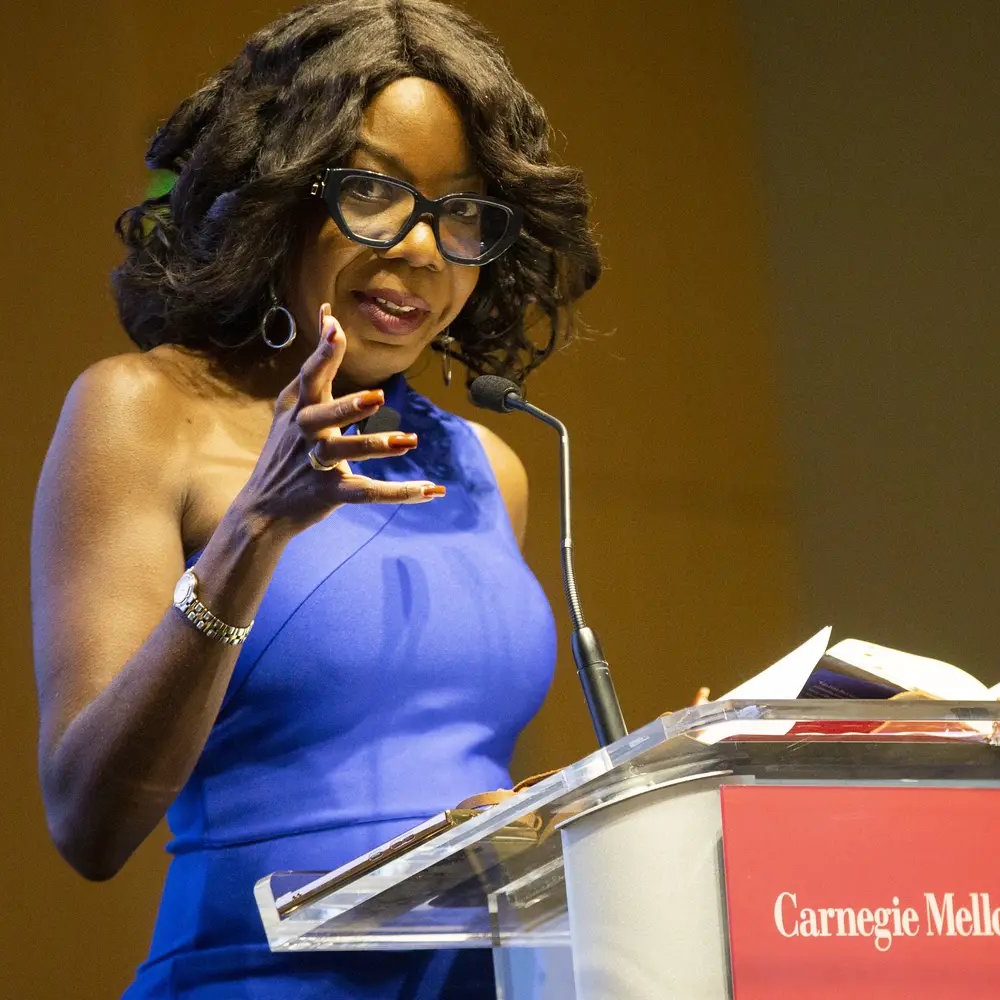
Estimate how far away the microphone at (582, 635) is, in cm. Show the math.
Opposite edges: (491, 375), (626, 733)
True size parallel to the image plane ~ 24.8 cm
Apparent size = sqrt((626 - 491)**2 + (733 - 375)**2) = 383 px
Focal length ~ 7970 px
Depth = focal length * true size / apparent size = 7970 * 24.8 / 383 = 516.1 cm
